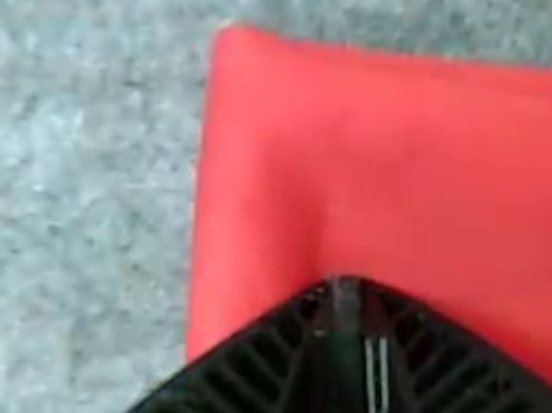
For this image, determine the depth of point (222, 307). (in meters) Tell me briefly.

That's 0.128 meters.

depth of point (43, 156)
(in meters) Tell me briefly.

Somewhere near 0.127 meters.

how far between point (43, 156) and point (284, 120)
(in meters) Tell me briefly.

~0.031 meters

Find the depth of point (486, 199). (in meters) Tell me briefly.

About 0.123 meters from the camera.

